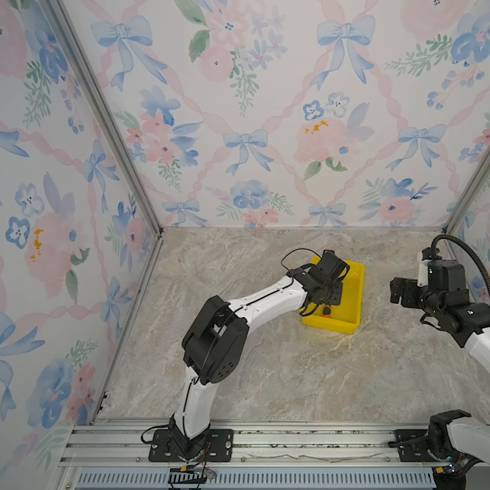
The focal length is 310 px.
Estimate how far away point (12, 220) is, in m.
0.580
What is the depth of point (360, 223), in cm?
124.4
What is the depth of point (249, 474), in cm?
72.4
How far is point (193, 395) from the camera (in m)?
0.571
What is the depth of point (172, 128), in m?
0.944
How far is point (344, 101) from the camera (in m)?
0.888
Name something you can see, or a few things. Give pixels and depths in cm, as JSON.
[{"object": "aluminium base rail", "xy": [268, 455], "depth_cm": 74.8}]
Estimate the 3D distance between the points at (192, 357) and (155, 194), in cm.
80.0
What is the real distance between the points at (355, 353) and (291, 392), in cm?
22.2
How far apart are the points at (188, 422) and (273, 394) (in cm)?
28.0
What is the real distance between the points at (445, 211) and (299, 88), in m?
0.734
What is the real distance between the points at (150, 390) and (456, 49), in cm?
121.2
